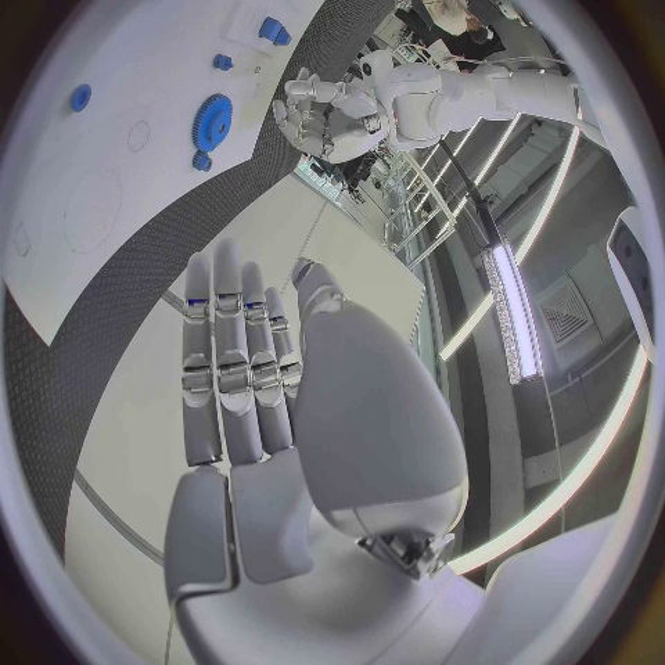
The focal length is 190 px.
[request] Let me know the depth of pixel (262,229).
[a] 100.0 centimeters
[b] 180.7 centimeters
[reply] [a] 100.0 centimeters
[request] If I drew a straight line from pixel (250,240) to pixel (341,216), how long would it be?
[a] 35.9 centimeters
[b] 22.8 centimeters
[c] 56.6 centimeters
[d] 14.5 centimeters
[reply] [c] 56.6 centimeters
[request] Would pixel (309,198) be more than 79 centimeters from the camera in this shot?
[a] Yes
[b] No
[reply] [a] Yes
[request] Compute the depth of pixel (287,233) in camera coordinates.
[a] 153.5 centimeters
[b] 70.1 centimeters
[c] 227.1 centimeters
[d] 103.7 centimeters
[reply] [d] 103.7 centimeters
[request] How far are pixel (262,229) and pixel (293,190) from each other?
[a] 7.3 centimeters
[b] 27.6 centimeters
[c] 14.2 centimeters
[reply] [b] 27.6 centimeters
